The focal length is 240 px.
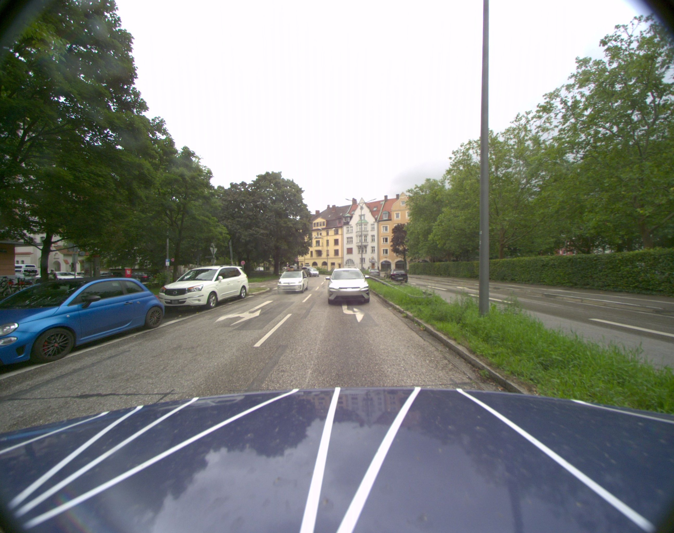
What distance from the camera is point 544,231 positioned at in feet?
68.1

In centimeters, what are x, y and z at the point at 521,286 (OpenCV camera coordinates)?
(1257, 116, 1624)

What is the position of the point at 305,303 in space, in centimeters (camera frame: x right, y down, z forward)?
(-156, 164, 1140)

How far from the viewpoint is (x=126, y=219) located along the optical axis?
31.7 feet

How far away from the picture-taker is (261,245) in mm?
31202

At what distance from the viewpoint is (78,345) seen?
4684 millimetres

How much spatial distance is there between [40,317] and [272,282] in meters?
24.9

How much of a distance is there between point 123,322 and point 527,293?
1687cm

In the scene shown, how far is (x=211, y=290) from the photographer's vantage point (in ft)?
31.9

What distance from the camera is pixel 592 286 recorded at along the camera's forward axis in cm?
1254

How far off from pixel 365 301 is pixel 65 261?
5837 centimetres

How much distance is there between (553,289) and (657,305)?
5.94 m

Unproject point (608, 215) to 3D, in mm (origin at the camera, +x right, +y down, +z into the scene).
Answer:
(15632, -3104, 13680)

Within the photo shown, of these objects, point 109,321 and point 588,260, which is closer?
point 109,321

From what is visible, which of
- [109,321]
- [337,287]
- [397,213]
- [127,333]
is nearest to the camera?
[109,321]

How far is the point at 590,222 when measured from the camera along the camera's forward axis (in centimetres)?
1344

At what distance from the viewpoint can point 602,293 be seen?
39.1ft

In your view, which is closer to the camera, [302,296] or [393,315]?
[393,315]

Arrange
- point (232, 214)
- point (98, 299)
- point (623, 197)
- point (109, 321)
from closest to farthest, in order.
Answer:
1. point (109, 321)
2. point (98, 299)
3. point (623, 197)
4. point (232, 214)

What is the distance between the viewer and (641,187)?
37.5 feet

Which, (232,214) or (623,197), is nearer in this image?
(623,197)

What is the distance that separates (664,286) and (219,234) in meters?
23.2

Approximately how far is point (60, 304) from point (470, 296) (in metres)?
15.1
